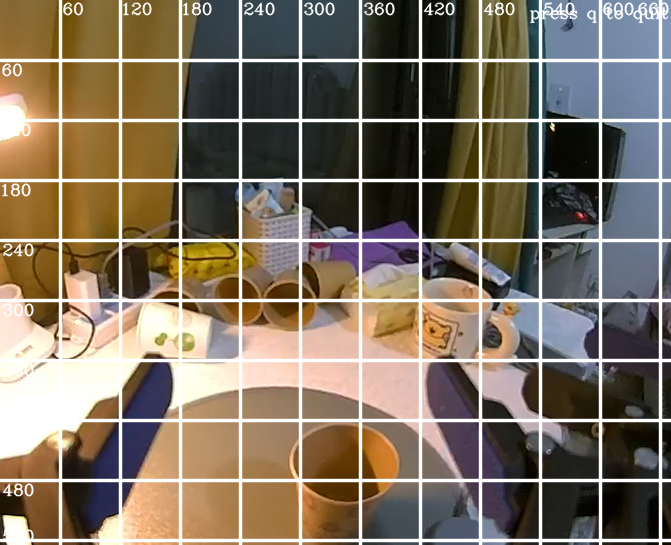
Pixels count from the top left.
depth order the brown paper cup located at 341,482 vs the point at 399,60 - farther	the point at 399,60
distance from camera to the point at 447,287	54.9cm
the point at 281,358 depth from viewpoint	48.8cm
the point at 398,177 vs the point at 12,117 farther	the point at 398,177
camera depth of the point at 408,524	28.1cm
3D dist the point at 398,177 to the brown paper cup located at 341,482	106.8cm
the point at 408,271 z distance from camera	60.2cm
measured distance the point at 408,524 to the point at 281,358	26.4cm
